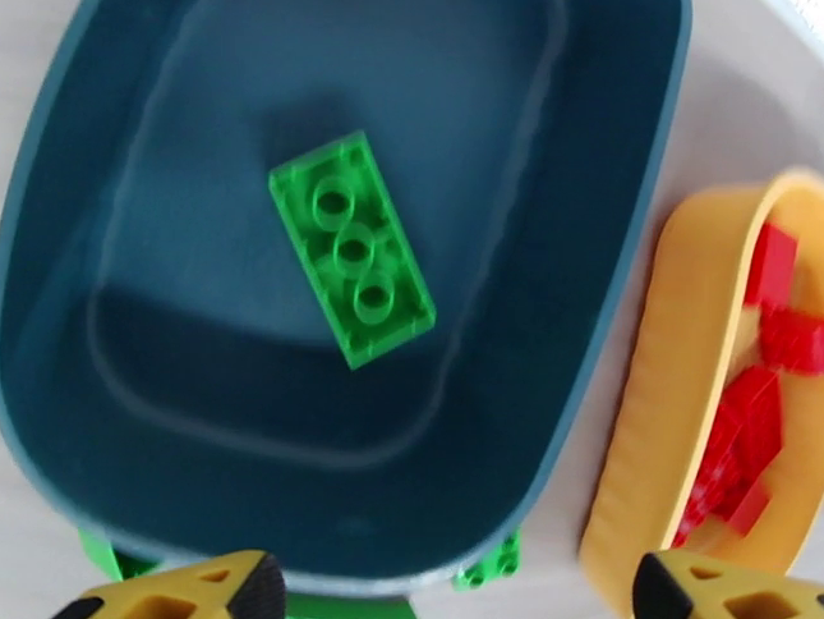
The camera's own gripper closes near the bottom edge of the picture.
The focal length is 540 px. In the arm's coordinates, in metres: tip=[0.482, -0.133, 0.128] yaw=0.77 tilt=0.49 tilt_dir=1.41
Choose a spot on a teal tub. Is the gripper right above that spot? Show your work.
Teal tub: pixel (662, 133)
Going straight down, the gripper lands at: (325, 409)
Gap right in the picture ≈ 0.089 m
Gap up in the picture ≈ 0.096 m
Picture right, in the arm's axes = (cos(yaw), sin(yaw)) = (cos(0.77), sin(0.77)) = (0.718, 0.696)
Picture up, in the arm's axes = (-sin(yaw), cos(yaw)) = (-0.696, 0.718)
Move = gap right × picture right + gap up × picture up = 0.089 × (0.718, 0.696) + 0.096 × (-0.696, 0.718) = (-0.003, 0.131) m
Goal = tip + move = (0.482, -0.133) + (-0.003, 0.131) = (0.479, -0.002) m
Length of the move = √((-0.003)² + 0.131²) = 0.131 m
Lined up (within 0.02 m)? 0.131 ≥ 0.02, so no
